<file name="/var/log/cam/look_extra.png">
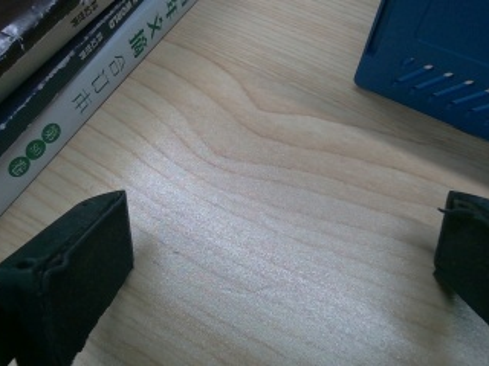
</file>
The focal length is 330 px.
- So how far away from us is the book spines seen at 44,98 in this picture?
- The camera is 10.3 cm from the book spines seen at 44,98.
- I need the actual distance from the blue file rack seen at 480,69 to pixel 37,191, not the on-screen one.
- 14.4 cm or so.
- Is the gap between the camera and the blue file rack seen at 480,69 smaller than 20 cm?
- Yes
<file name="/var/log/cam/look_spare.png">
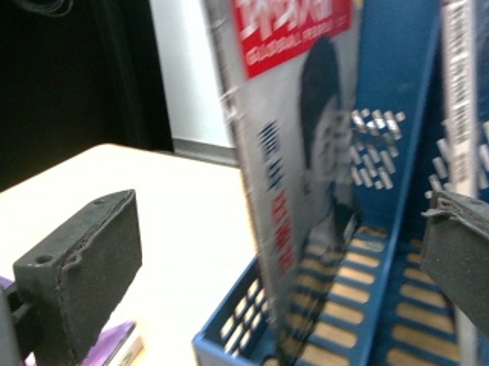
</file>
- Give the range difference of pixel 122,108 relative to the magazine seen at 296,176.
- Around 144.4 cm, I think.
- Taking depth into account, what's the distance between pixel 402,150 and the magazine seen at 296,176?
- I get 17.1 cm.
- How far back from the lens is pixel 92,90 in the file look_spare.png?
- I'd say 162.5 cm.
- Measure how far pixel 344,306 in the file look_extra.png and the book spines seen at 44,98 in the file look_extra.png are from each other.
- It comes to 10.9 cm.
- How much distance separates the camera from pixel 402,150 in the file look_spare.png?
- I'd estimate 32.0 cm.
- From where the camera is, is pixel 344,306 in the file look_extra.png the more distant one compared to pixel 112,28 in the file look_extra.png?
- No
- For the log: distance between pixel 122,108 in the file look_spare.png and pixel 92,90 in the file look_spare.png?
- My estimate is 16.5 cm.
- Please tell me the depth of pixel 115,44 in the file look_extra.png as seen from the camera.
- Depth: 11.8 cm.
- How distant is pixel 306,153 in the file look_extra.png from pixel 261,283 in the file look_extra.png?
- The distance is about 4.6 cm.
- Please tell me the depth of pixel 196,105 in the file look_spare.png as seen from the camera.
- Close to 179.2 cm.
